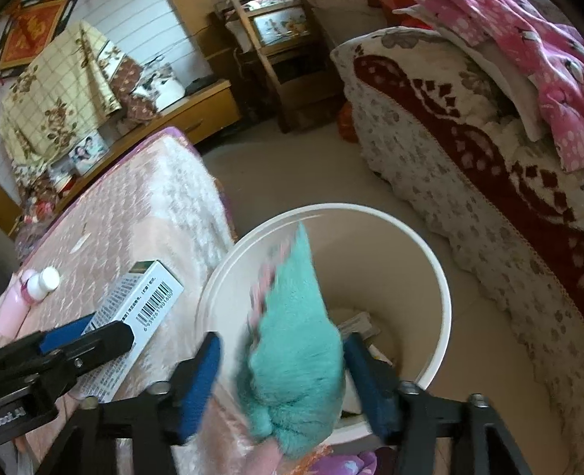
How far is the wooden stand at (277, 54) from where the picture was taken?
Relative to the camera, the wooden stand at (277, 54) sits at a depth of 41.3 in.
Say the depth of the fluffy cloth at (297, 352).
Measured from the camera, the fluffy cloth at (297, 352) is 3.6 in away.
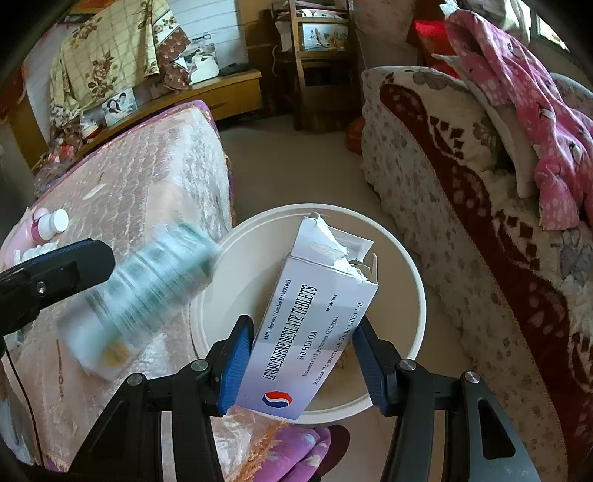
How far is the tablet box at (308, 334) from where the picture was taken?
Relative to the camera, the tablet box at (308, 334) sits at a depth of 4.1 in.
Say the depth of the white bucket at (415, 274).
Measured from the camera, the white bucket at (415, 274) is 9.4 in away.
